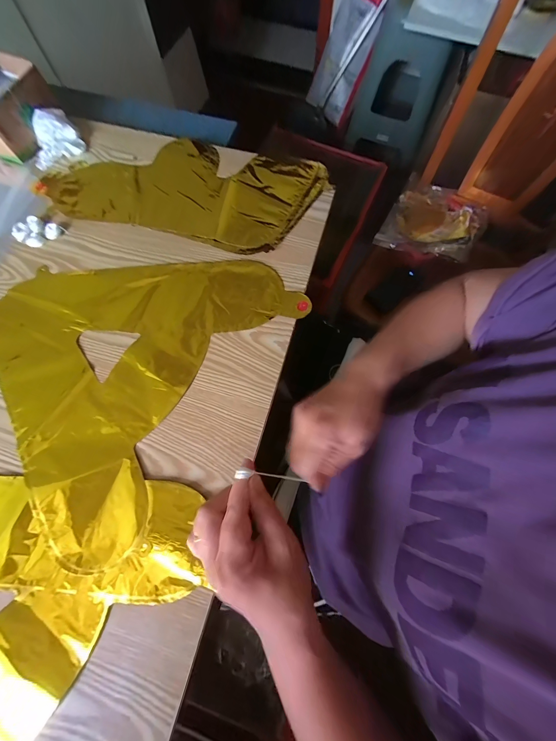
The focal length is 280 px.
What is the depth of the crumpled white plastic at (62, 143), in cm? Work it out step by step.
Edge pixels: (44, 108), (44, 171)
Actual size ≈ 10.2 cm
Size in pixels = 171 − 108 = 63 px
Depth = focal length × actual size / size in pixels = 280 × 10.2 / 63 = 45.3 cm
